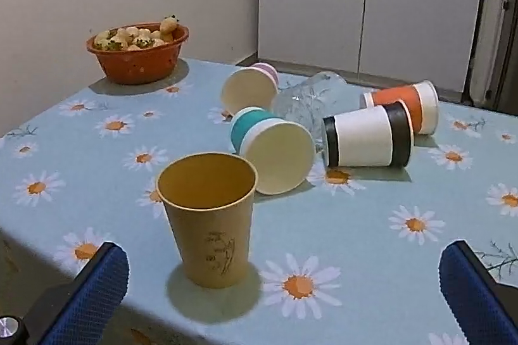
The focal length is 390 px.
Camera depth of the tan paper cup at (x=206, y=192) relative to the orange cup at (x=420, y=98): closer.
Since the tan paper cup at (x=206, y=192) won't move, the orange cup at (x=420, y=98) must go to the left in the image to meet it.
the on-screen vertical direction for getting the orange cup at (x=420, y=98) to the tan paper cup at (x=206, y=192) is down
